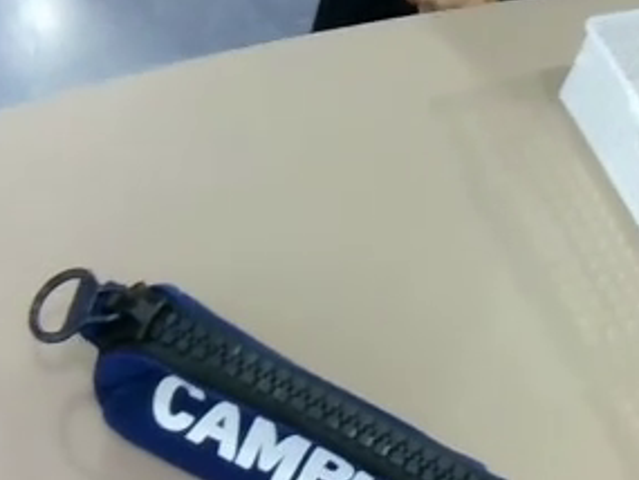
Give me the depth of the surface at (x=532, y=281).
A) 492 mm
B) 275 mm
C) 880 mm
A
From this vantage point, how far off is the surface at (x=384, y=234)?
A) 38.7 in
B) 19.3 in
B
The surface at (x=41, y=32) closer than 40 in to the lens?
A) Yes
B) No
B
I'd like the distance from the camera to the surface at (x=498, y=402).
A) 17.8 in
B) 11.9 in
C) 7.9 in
A
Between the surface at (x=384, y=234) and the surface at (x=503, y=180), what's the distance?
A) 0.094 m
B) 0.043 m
A
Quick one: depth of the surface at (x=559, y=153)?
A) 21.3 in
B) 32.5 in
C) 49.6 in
A
